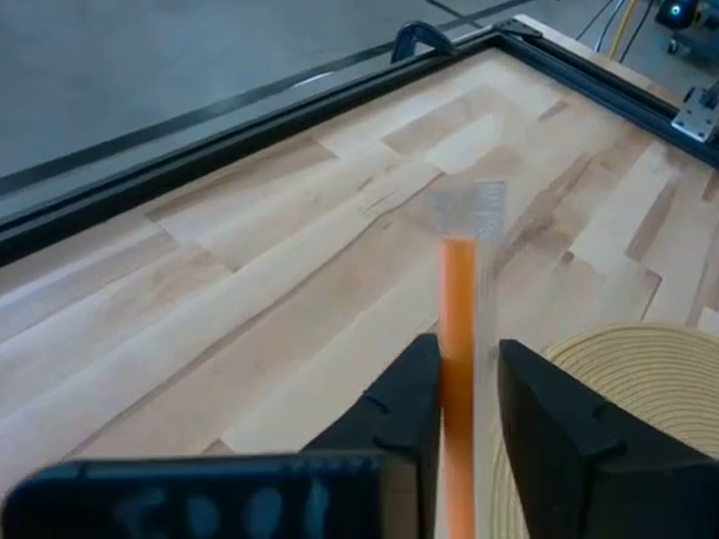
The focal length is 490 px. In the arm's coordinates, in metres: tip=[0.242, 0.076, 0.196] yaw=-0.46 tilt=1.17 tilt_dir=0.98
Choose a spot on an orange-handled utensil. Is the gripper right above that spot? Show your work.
Orange-handled utensil: pixel (457, 360)
Where the gripper would land: below the picture
Error right in the picture ~ -0.008 m
Error up in the picture ~ -0.008 m (measured in the arm's xy plane; from this camera angle, the point appears above the landing spot)
Picture right, in the arm's axes = (cos(yaw), sin(yaw)) = (cos(-0.46), sin(-0.46)) = (0.896, -0.444)
Picture up, in the arm's axes = (-sin(yaw), cos(yaw)) = (0.444, 0.896)
Move = error right * picture right + error up * picture up = -0.008 * (0.896, -0.444) + (-0.008) * (0.444, 0.896) = (-0.011, -0.004) m
New position = tip + move = (0.242, 0.076) + (-0.011, -0.004) = (0.231, 0.072) m
Distance to move = sqrt((-0.011)**2 + (-0.004)**2) = 0.012 m
Lined up (within 0.02 m)? 0.012 < 0.02, so yes
